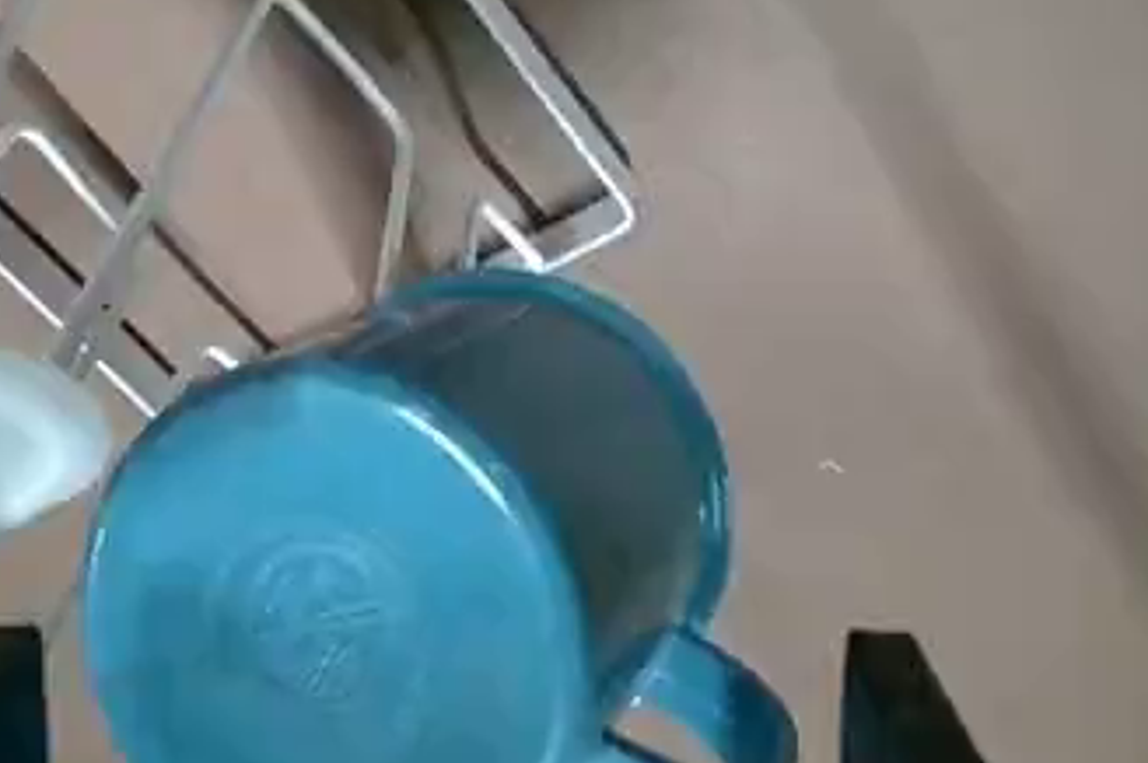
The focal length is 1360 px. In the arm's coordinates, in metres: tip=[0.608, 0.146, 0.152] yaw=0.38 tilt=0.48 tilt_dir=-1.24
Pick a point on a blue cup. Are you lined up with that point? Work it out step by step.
Blue cup: at (404, 551)
Going straight down, the gripper lands at: (452, 651)
Error right in the picture ~ -0.005 m
Error up in the picture ~ 0.016 m
Picture right, in the arm's axes = (cos(yaw), sin(yaw)) = (cos(0.38), sin(0.38)) = (0.929, 0.371)
Picture up, in the arm's axes = (-sin(yaw), cos(yaw)) = (-0.371, 0.929)
Move = error right * picture right + error up * picture up = -0.005 * (0.929, 0.371) + 0.016 * (-0.371, 0.929) = (-0.011, 0.013) m
New position = tip + move = (0.608, 0.146) + (-0.011, 0.013) = (0.597, 0.159) m
Length of the move = sqrt((-0.011)**2 + 0.013**2) = 0.017 m
Lined up (within 0.02 m)? 0.017 < 0.02, so yes
